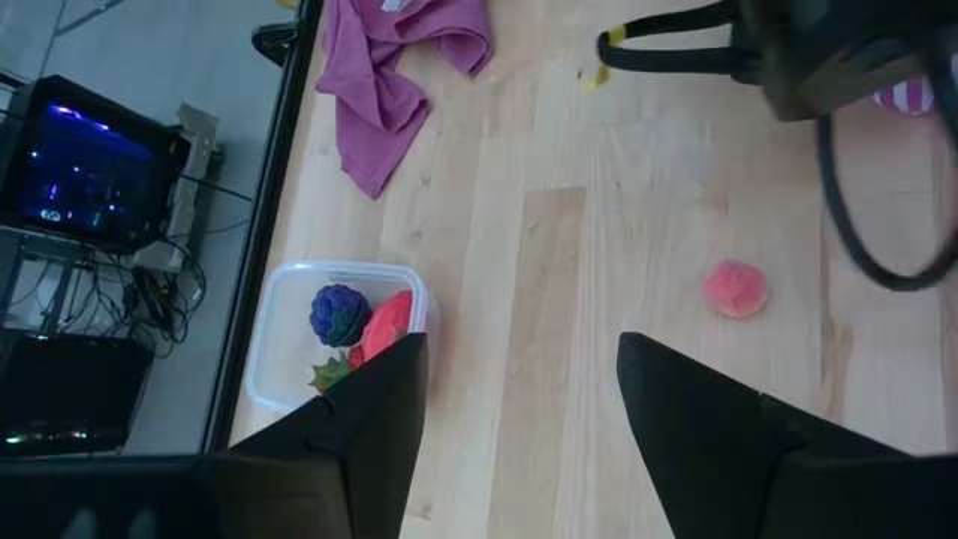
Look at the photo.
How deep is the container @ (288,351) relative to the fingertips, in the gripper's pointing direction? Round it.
about 0.28 meters
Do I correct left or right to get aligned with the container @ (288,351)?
left
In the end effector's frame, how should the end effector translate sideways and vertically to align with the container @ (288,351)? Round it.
left 0.18 meters, then down 0.15 meters
